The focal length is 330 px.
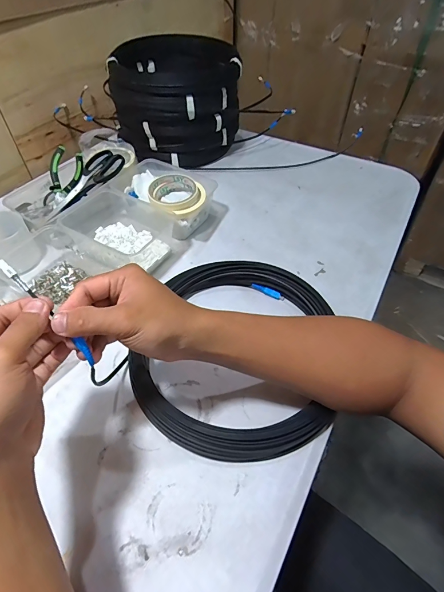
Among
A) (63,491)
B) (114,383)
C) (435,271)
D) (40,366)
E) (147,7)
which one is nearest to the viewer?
(40,366)

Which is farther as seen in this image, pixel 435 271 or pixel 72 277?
pixel 435 271

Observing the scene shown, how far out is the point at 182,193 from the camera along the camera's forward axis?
0.614 metres

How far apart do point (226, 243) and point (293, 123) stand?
1047 mm

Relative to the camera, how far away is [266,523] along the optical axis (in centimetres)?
32.4

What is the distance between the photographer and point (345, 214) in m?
0.648

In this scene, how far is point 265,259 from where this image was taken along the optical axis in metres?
0.576

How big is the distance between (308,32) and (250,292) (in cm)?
108.8

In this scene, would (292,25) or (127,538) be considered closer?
(127,538)

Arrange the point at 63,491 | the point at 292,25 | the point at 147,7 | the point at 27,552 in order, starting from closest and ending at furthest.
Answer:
the point at 27,552 → the point at 63,491 → the point at 147,7 → the point at 292,25

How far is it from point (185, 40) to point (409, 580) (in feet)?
3.441

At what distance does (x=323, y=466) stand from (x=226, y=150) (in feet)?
3.075

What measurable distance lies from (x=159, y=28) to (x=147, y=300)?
1.128 m

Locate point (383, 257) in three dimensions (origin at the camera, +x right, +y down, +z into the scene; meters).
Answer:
(0.273, -0.064, 0.558)

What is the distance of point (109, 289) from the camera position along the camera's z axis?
29.4 cm

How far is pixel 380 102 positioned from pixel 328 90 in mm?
188

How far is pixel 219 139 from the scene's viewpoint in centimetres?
73.7

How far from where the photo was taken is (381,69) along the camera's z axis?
1.058 meters

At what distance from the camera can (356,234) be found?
0.608 metres

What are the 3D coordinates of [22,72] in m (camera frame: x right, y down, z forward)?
(-0.456, -0.509, 0.756)

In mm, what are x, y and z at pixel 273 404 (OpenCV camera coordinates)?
(63, 131, 401)

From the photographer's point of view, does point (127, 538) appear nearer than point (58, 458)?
Yes

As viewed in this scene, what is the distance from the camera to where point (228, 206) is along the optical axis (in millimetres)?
668
